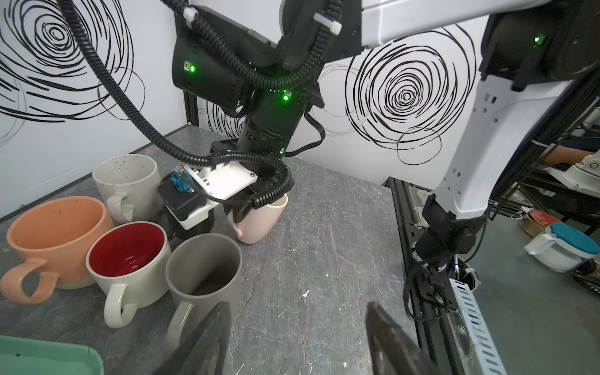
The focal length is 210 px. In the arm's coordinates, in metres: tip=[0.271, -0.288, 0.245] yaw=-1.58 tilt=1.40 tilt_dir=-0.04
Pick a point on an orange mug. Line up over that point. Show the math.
Orange mug: at (51, 236)
Where the gripper would land: below the picture
Offset right in the picture ≈ -0.308 m
Offset up in the picture ≈ 0.156 m
Picture right, in the arm's axes = (cos(yaw), sin(yaw)) = (cos(-1.58), sin(-1.58)) = (-0.009, -1.000)
Picture up, in the arm's axes = (-sin(yaw), cos(yaw)) = (1.000, -0.009)
Move = offset right * picture right + offset up * picture up = -0.308 * (-0.009, -1.000) + 0.156 * (1.000, -0.009) = (0.159, 0.307) m
New position = tip + move = (0.271, -0.288) + (0.159, 0.307) = (0.430, 0.019) m
Length of the move = sqrt(0.159^2 + 0.307^2) = 0.346 m
Lined up before moving (within 0.02 m)? 0.346 >= 0.02, so no
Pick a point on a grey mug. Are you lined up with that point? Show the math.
Grey mug: at (205, 261)
Where the gripper would land: below the picture
Offset right in the picture ≈ -0.095 m
Offset up in the picture ≈ 0.134 m
Picture right, in the arm's axes = (cos(yaw), sin(yaw)) = (cos(-1.58), sin(-1.58)) = (-0.009, -1.000)
Picture up, in the arm's axes = (-sin(yaw), cos(yaw)) = (1.000, -0.009)
Move = offset right * picture right + offset up * picture up = -0.095 * (-0.009, -1.000) + 0.134 * (1.000, -0.009) = (0.135, 0.094) m
New position = tip + move = (0.271, -0.288) + (0.135, 0.094) = (0.406, -0.194) m
Length of the move = sqrt(0.135^2 + 0.094^2) = 0.165 m
Lined up (within 0.02 m)? 0.165 >= 0.02, so no
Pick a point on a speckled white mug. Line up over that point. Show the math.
Speckled white mug: at (126, 176)
Where the gripper would land: below the picture
Offset right in the picture ≈ -0.292 m
Offset up in the picture ≈ 0.292 m
Picture right, in the arm's axes = (cos(yaw), sin(yaw)) = (cos(-1.58), sin(-1.58)) = (-0.009, -1.000)
Picture up, in the arm's axes = (-sin(yaw), cos(yaw)) = (1.000, -0.009)
Move = offset right * picture right + offset up * picture up = -0.292 * (-0.009, -1.000) + 0.292 * (1.000, -0.009) = (0.295, 0.289) m
New position = tip + move = (0.271, -0.288) + (0.295, 0.289) = (0.566, 0.001) m
Length of the move = sqrt(0.295^2 + 0.289^2) = 0.413 m
Lined up before moving (within 0.02 m)? 0.413 >= 0.02, so no
